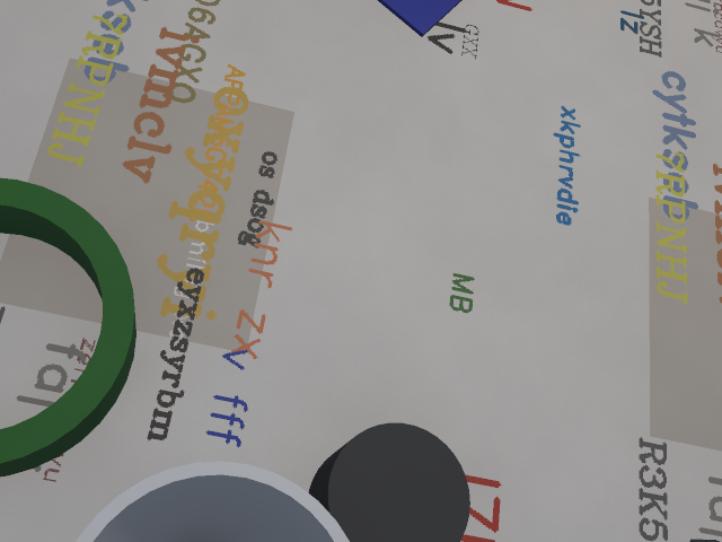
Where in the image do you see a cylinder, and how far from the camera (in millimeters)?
[395,487], 246 millimeters

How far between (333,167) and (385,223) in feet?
0.10

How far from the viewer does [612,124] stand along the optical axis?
0.36m

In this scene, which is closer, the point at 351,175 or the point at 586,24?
the point at 351,175

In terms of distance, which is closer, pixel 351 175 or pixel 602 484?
pixel 602 484

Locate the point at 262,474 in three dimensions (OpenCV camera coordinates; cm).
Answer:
(-2.2, 4.6, 18.2)

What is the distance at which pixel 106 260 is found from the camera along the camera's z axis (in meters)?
0.26

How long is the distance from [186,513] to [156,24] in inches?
8.16

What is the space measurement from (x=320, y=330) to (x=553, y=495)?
10.3 cm

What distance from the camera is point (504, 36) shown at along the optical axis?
369 millimetres

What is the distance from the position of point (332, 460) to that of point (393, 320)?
2.73 inches

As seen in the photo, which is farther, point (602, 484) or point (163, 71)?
point (163, 71)

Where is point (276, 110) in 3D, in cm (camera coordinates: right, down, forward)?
(-3.4, -6.6, 32.8)

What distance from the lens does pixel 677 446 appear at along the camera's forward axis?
1.032 feet

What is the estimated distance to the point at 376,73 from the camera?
1.135 feet

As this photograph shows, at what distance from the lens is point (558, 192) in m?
0.34

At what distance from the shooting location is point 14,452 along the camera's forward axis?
0.24 meters

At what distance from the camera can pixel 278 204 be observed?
313 mm
